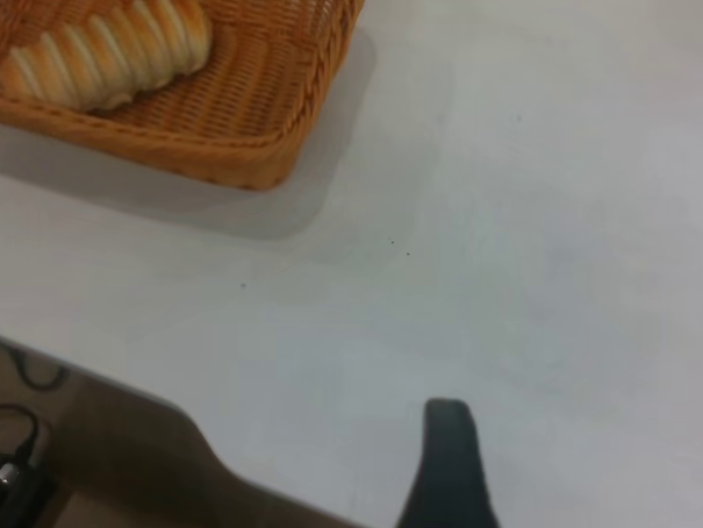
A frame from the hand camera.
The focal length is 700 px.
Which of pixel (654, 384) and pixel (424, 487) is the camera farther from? pixel (654, 384)
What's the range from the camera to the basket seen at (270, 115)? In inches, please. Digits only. 19.9
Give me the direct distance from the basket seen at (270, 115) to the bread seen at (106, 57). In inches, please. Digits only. 4.5
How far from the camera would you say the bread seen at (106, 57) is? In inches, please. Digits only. 18.2
